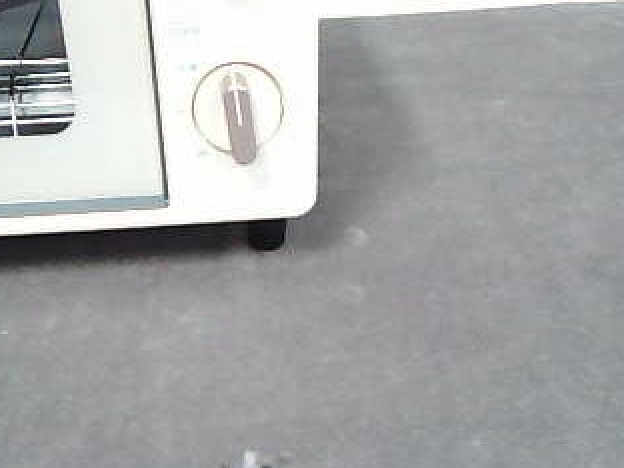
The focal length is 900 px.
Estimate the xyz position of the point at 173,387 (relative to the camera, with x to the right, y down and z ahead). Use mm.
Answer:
(-53, 58, 335)

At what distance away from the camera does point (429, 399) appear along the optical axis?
33.2 cm

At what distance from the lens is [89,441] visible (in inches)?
12.08

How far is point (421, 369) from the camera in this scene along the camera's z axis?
0.348 metres

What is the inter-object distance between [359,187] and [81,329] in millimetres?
182

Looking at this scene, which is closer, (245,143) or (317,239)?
(245,143)

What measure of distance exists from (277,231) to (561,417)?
0.515ft

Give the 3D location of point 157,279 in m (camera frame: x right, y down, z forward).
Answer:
(-0.070, 0.020, 0.402)

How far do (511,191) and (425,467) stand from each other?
0.719 feet

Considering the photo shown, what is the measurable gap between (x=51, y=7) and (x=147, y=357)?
14.1 centimetres

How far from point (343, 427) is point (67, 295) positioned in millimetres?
145

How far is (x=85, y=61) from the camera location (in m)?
0.355

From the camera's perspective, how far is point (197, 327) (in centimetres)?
36.9

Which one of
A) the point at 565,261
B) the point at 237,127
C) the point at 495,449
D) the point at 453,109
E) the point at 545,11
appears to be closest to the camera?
the point at 495,449

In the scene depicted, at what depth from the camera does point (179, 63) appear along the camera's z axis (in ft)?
1.168

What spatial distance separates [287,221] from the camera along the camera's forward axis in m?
0.426

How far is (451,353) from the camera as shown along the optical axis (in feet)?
1.172

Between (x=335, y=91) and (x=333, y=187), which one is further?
(x=335, y=91)

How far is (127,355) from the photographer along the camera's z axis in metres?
0.351

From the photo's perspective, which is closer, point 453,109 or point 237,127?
point 237,127

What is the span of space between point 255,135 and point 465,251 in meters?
0.122

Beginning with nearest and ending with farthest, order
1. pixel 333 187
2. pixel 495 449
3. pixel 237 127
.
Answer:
pixel 495 449
pixel 237 127
pixel 333 187

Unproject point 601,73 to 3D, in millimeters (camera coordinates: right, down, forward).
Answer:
(194, -107, 639)
